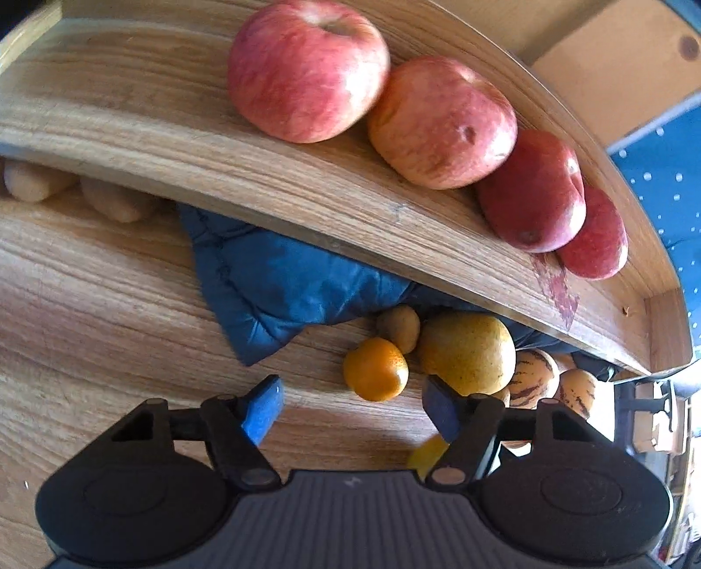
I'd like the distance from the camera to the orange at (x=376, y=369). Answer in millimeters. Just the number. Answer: 162
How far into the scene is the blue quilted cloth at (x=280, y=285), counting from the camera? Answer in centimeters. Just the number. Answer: 14.3
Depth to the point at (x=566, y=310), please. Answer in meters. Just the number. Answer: 0.194
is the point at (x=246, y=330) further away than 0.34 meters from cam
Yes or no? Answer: No
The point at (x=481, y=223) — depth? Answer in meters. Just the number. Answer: 0.167
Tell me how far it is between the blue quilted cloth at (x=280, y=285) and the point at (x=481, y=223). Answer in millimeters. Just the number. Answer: 112
